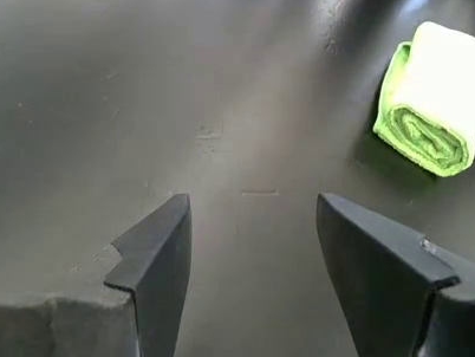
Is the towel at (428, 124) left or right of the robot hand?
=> Right.
